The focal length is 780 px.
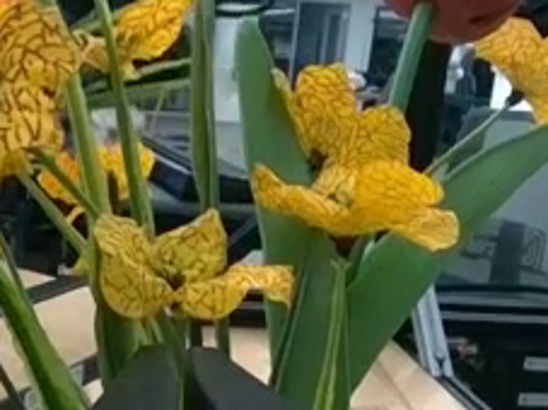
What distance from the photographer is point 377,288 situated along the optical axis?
0.161 m

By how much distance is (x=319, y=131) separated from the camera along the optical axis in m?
0.161

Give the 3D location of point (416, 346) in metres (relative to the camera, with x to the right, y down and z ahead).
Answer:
(0.135, 0.140, 0.807)

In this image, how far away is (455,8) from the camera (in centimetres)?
19.8

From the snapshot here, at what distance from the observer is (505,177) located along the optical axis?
17.5 centimetres

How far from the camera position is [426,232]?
0.145 meters

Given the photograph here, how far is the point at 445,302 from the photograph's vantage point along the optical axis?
924 millimetres

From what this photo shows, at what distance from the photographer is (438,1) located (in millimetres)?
198

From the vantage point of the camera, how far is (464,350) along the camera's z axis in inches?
35.25

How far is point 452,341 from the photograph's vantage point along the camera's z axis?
890mm
